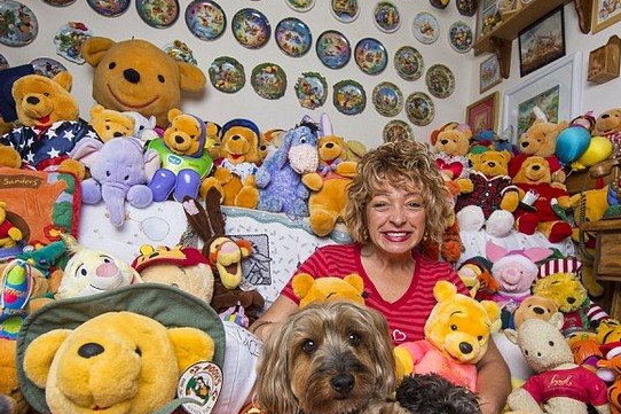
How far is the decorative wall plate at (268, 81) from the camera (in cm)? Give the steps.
Endpoints: (250, 81), (287, 81)
Physical size ≈ 24.7 cm
Size in pixels = 287 - 250 = 37 px
Focal length ≈ 390 px
Distance from the camera = focal length × physical size / size in pixels = 390 × 24.7 / 37 = 260.4 cm
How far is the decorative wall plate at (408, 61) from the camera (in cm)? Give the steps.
Endpoints: (408, 45), (408, 81)
Physical size ≈ 27.0 cm
Size in pixels = 81 - 45 = 36 px
Distance from the camera = focal length × physical size / size in pixels = 390 × 27.0 / 36 = 292.5 cm
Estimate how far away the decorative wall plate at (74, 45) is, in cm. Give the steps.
Endpoints: (75, 22), (75, 63)
Physical size ≈ 23.3 cm
Size in pixels = 63 - 22 = 41 px
Distance from the camera = focal length × physical size / size in pixels = 390 × 23.3 / 41 = 221.6 cm
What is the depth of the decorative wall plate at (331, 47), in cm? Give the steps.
Endpoints: (333, 30), (333, 69)
Physical size ≈ 27.6 cm
Size in pixels = 69 - 30 = 39 px
Distance from the camera = focal length × physical size / size in pixels = 390 × 27.6 / 39 = 276.0 cm
